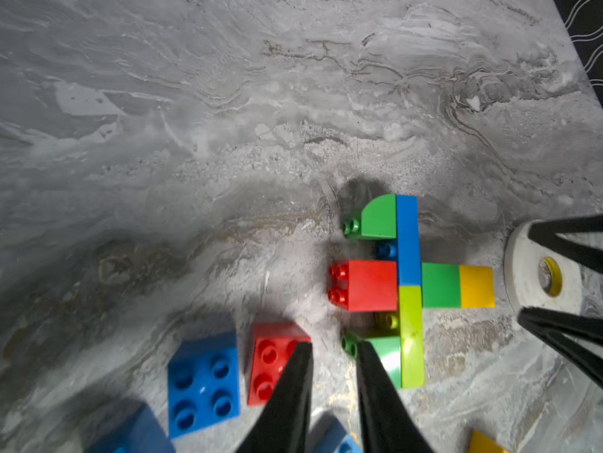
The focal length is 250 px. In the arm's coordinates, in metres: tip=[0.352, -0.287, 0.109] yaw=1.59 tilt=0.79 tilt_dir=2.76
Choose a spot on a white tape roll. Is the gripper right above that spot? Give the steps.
White tape roll: at (524, 274)
Spot straight below the gripper: (290, 323)
Offset right in the picture ≈ 0.247 m
Offset up in the picture ≈ 0.032 m
Picture right, in the arm's axes = (cos(yaw), sin(yaw)) = (cos(1.59), sin(1.59)) = (-0.019, 1.000)
Picture up, in the arm's axes = (-sin(yaw), cos(yaw)) = (-1.000, -0.019)
Move = offset right * picture right + offset up * picture up = 0.247 * (-0.019, 1.000) + 0.032 * (-1.000, -0.019) = (-0.037, 0.246) m
New position = tip + move = (0.352, -0.287) + (-0.037, 0.246) = (0.315, -0.041) m
Length of the move = sqrt((-0.037)^2 + 0.246^2) = 0.249 m
Lined up (within 0.02 m)? 0.249 >= 0.02, so no
